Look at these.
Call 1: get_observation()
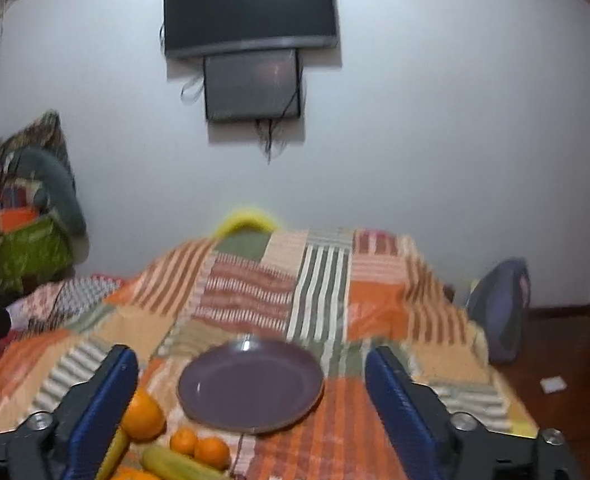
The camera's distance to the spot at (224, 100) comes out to 1.3 m.
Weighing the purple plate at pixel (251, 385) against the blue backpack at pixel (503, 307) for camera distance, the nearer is the purple plate.
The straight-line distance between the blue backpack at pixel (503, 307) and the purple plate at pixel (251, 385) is 1.3 m.
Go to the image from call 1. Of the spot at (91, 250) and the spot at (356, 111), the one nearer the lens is the spot at (356, 111).
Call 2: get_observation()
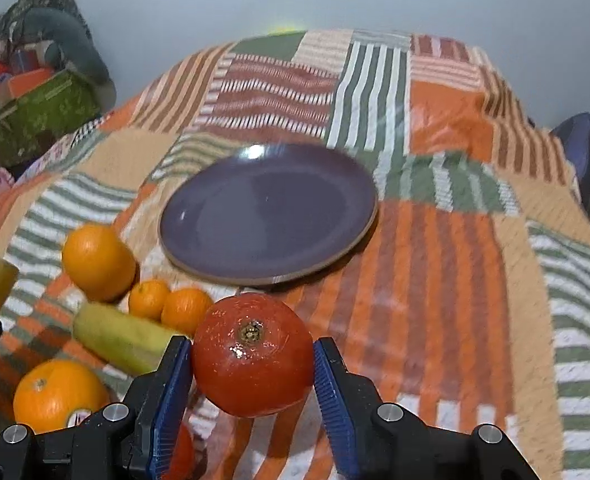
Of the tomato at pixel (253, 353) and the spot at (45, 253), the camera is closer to the tomato at pixel (253, 353).
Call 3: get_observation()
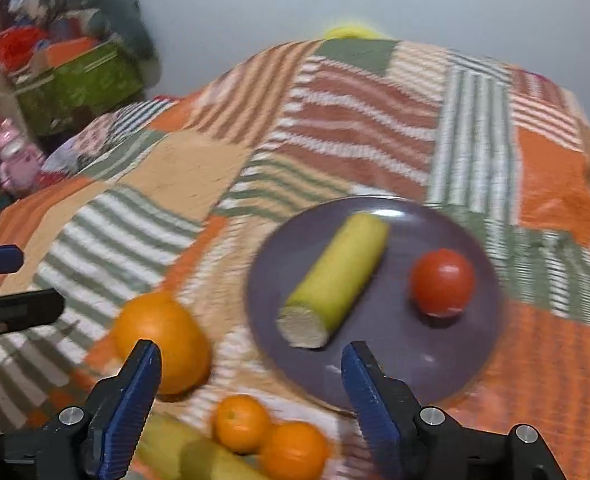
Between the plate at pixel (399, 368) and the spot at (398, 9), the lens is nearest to the plate at pixel (399, 368).
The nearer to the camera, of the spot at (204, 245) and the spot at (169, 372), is the spot at (169, 372).
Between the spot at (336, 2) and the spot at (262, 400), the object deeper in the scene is the spot at (336, 2).
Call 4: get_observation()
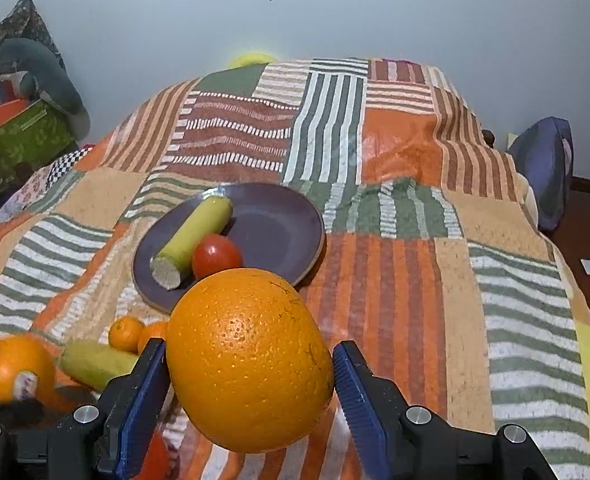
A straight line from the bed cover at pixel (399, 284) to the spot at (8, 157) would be 1.5 m long.
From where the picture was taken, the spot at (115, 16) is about 1.1 m away.
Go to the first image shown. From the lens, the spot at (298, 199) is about 1.5 m away.
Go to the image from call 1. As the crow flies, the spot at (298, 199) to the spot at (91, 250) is 1.1 m.
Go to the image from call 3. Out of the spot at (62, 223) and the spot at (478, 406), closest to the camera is the spot at (478, 406).
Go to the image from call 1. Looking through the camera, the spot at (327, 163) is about 1.4 m away.
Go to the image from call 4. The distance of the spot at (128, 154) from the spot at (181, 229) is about 0.3 m.
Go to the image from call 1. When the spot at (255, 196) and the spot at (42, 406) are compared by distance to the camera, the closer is the spot at (42, 406).
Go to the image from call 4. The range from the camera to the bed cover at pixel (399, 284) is 0.3 m.
